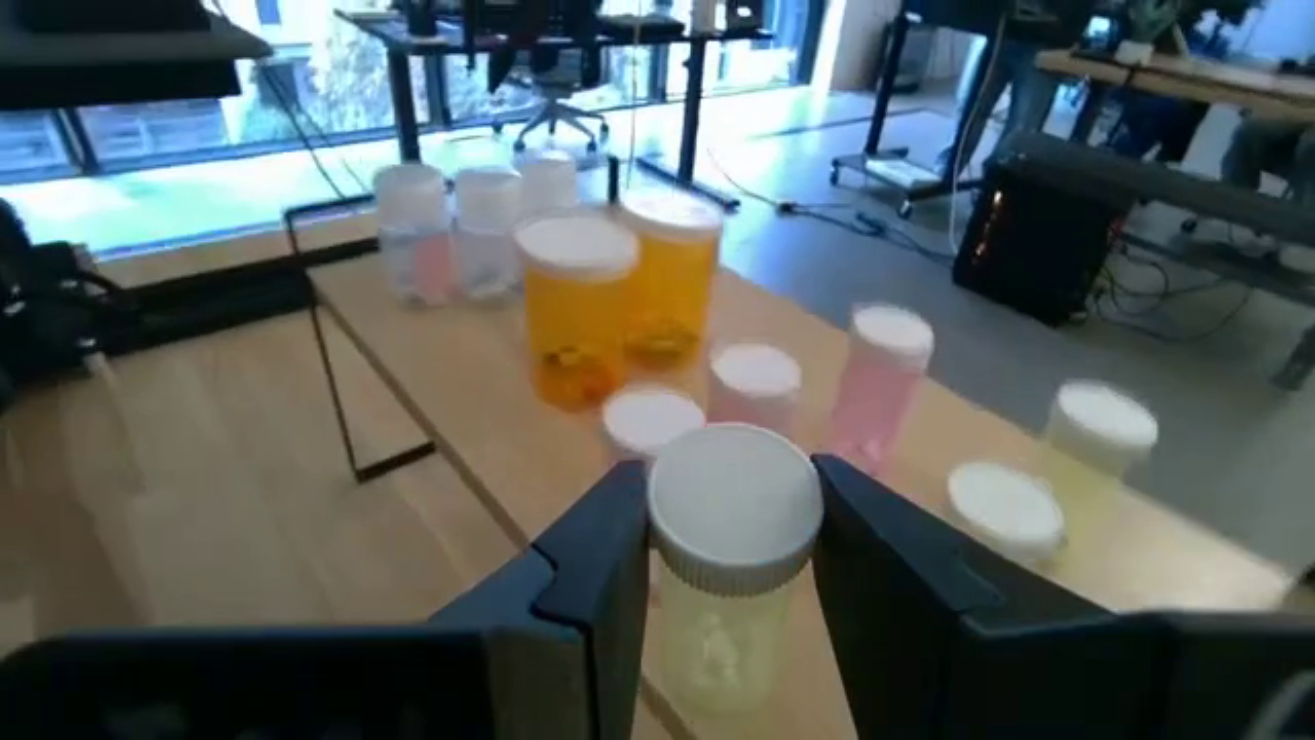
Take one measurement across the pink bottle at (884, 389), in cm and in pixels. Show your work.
True span ≈ 2.3 cm
Edge pixels: (841, 379), (911, 396)
Span in pixels = √((911 − 841)² + (396 − 379)²) = 72 px
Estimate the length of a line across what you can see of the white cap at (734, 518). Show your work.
True span ≈ 2.6 cm
Edge pixels: (734, 424), (734, 595)
Span in pixels = 595 − 424 = 171 px
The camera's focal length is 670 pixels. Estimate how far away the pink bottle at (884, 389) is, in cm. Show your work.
Depth = focal length × true span / span in pixels = 670 × 2.3 / 72 = 21.4 cm
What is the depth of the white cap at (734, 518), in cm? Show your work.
Depth = focal length × true span / span in pixels = 670 × 2.6 / 171 = 10.2 cm
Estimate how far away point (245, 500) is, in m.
0.400
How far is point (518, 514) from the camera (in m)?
0.221
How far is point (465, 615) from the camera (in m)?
0.057
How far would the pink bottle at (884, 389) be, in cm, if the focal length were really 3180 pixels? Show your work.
Depth = focal length × true span / span in pixels = 3180 × 2.3 / 72 = 101.6 cm
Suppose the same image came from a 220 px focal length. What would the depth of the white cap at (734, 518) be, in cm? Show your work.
Depth = focal length × true span / span in pixels = 220 × 2.6 / 171 = 3.3 cm
